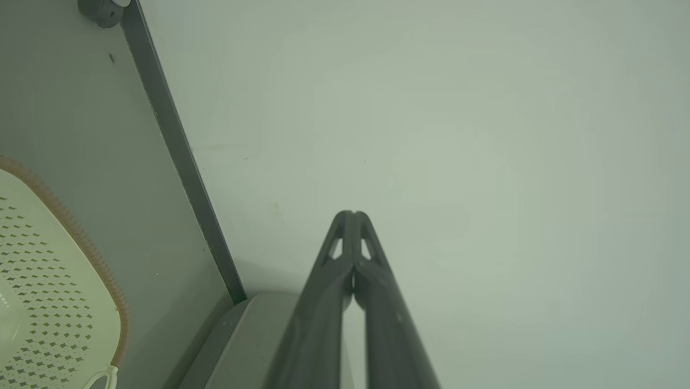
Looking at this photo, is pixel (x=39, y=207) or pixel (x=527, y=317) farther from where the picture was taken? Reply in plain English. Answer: Pixel (x=527, y=317) is deeper.
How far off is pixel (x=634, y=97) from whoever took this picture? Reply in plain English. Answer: It's 49.4cm away.
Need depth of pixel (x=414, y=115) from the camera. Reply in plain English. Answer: Around 58.1cm.
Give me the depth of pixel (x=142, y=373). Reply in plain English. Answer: Maybe 55.9cm.
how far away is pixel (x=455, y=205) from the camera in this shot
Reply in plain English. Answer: Looks like 64.7cm.
